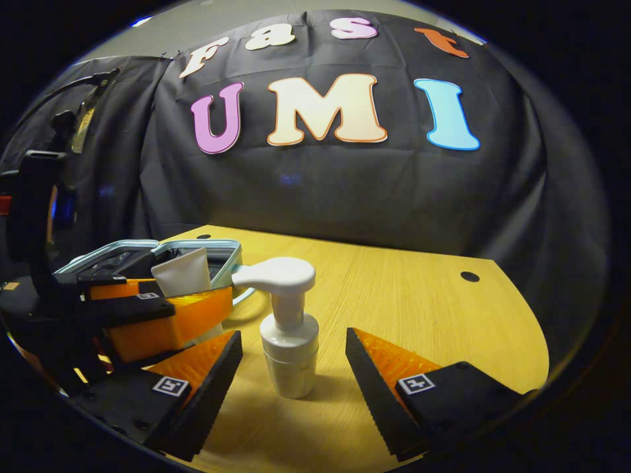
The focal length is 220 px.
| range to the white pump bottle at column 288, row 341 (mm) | 127 |
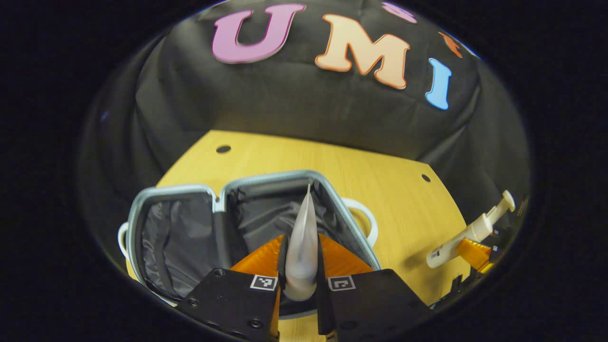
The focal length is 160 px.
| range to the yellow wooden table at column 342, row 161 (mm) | 509 |
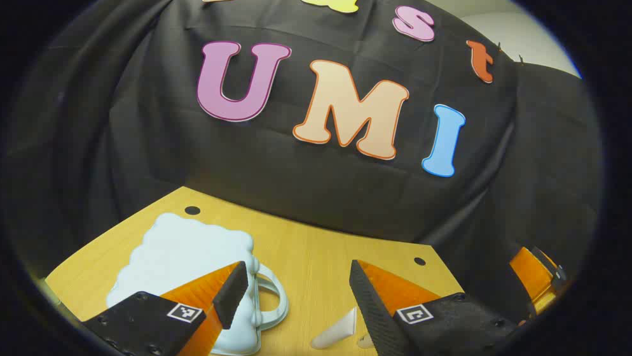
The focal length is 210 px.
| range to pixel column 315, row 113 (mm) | 554 |
